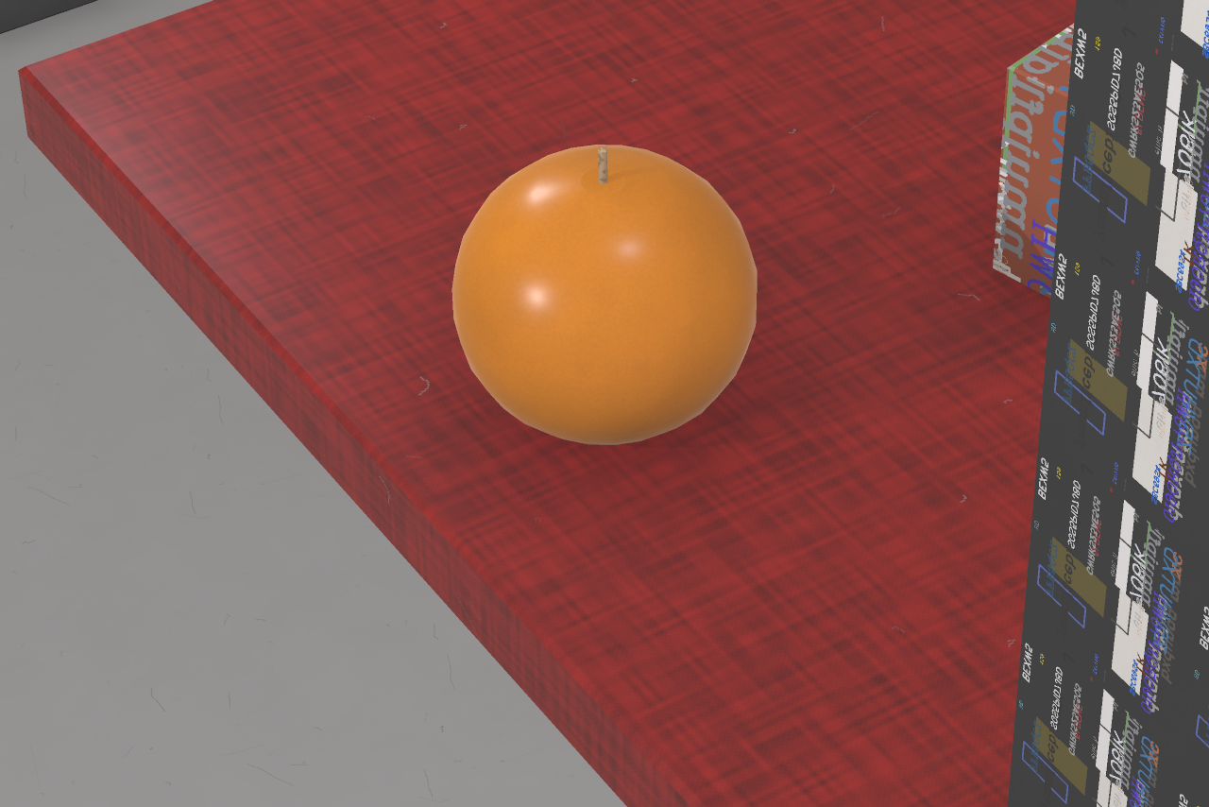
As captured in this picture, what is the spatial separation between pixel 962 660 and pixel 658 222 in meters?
0.140

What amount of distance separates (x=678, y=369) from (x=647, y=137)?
0.169 meters

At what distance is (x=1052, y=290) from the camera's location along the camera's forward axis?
2.374 ft

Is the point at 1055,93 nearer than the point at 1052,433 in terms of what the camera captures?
No

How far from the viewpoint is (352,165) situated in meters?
1.079

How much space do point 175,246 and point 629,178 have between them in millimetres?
177

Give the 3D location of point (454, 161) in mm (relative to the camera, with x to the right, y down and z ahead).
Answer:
(-46, -74, 1080)

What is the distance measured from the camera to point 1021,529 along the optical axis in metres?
0.947

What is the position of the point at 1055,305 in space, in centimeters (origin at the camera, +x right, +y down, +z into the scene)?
(9.3, -2.0, 72.5)

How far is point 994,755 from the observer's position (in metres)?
0.883

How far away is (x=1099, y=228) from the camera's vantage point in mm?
700

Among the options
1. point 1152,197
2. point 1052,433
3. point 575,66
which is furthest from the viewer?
point 575,66

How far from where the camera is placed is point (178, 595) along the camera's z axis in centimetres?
230.1

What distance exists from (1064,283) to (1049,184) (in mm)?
285

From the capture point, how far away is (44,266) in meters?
2.573

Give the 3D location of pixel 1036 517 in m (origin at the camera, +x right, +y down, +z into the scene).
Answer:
(0.094, 0.025, 0.763)

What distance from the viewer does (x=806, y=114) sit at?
1096mm

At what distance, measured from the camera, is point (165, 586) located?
7.574 feet

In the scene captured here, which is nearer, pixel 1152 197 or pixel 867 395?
pixel 1152 197

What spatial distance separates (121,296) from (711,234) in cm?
164.9

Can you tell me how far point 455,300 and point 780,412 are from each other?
0.326 ft

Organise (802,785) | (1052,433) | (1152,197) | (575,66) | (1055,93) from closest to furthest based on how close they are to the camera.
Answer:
(1152,197) < (1052,433) < (802,785) < (1055,93) < (575,66)

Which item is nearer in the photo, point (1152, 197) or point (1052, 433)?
point (1152, 197)
